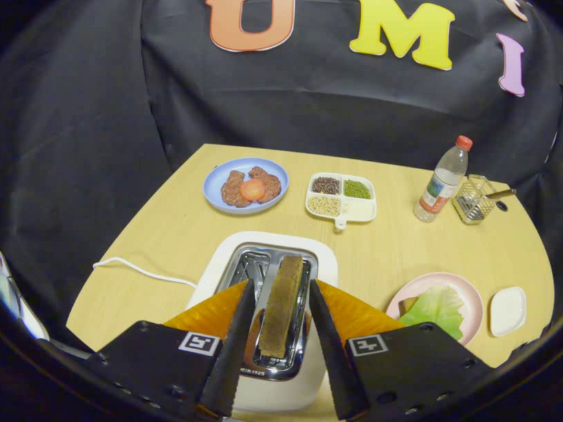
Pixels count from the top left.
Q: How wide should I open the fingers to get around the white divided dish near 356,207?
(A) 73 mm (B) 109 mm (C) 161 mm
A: C
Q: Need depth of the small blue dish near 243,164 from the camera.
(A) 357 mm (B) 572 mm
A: B
